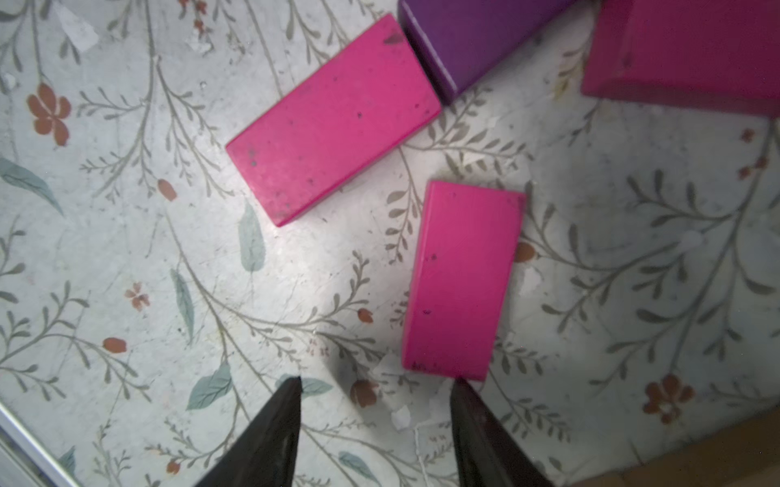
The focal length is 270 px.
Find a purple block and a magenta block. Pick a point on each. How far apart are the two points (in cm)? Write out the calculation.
Purple block: at (464, 34), depth ≈ 7.2 cm
Magenta block: at (472, 218), depth ≈ 8.1 cm
Offset across the image ≈ 4.5 cm
Depth offset = 8.1 − 7.2 = 0.9 cm
Straight-line distance = √(offset across the image² + depth offset²) = √(4.5² + 0.9²) = 4.6 cm
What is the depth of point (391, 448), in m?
0.118
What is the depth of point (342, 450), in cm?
12.0
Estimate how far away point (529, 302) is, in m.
0.100
